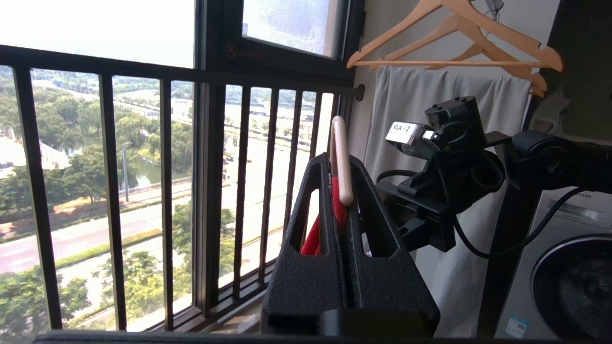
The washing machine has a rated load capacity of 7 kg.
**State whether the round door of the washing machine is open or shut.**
Shut

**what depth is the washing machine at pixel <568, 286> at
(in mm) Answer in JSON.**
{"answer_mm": 1245}

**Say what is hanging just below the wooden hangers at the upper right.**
A pale, whitish piece of fabric is hanging just below the hangers.

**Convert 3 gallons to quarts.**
3 gallons is equal to 12 quarts.

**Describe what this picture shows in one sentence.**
A black robot gripper is in front of a railed window overlooking trees and a road, with wooden hangers, pale hanging fabric, another robot arm and a washing machine on the right.

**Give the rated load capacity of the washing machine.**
The washing machine's rated load capacity is 7 kg.

